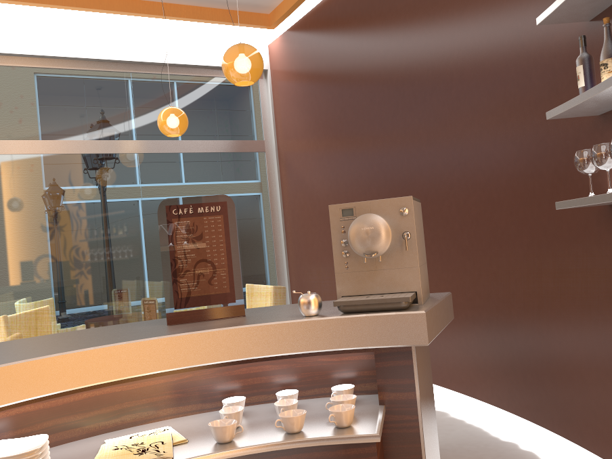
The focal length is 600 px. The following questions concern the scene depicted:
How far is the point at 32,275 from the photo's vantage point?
6021mm

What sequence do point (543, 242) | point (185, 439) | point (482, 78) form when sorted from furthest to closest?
point (482, 78), point (543, 242), point (185, 439)

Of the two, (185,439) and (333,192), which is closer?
(185,439)

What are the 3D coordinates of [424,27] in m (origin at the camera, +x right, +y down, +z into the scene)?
(0.90, -1.55, 4.60)

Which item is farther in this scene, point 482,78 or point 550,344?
point 482,78

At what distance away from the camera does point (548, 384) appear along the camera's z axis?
11.5 feet

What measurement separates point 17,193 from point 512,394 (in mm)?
4946

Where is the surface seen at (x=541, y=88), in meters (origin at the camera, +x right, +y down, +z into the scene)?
(1.30, -0.78, 3.31)

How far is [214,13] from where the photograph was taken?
6.58 m

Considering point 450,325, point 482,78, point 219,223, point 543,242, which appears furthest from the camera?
point 450,325

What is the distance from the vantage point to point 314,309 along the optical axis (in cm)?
182

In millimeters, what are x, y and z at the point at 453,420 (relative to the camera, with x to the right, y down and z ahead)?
(1035, 1340, 4224)

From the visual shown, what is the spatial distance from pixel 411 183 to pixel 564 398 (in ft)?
7.03

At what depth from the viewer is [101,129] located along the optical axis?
644 cm

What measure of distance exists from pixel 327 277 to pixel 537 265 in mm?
3181

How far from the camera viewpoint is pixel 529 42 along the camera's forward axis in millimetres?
3390

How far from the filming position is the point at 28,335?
4.85m

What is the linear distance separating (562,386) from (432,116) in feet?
7.15

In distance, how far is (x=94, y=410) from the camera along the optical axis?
5.75 feet

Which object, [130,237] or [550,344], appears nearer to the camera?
[550,344]

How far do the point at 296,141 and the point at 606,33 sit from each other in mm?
4617

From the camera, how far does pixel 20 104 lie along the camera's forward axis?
608 centimetres

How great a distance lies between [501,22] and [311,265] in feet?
12.1
